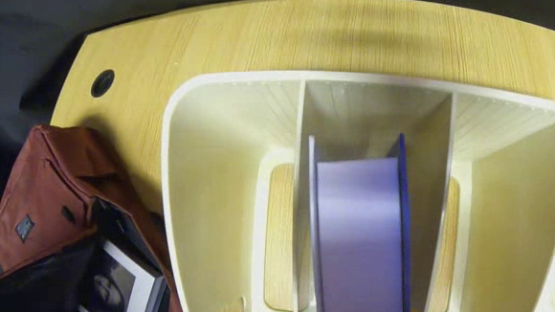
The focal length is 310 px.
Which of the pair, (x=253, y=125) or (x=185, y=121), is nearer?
(x=185, y=121)

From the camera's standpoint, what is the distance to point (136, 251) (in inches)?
13.51

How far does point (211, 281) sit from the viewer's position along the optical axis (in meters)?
0.235

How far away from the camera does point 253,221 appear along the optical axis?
12.93 inches

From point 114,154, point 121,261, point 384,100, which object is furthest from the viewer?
point 114,154

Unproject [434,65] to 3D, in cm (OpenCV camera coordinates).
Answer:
(18.5, -13.5, 33.4)

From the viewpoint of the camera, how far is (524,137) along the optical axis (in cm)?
17.8

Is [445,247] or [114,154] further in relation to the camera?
[114,154]

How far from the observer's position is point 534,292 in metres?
0.134

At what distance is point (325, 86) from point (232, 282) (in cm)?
22.3

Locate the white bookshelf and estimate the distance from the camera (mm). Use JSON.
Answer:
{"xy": [220, 225], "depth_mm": 258}

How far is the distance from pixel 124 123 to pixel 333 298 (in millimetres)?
434

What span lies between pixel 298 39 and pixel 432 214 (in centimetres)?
32.1

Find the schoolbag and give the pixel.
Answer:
(48, 191)

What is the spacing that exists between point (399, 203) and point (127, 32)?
0.585 m

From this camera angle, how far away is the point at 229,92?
0.188 meters

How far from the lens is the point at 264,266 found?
31.9cm

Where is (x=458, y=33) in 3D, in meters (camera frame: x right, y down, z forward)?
(0.228, -0.201, 0.337)

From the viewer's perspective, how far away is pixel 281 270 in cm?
31.3
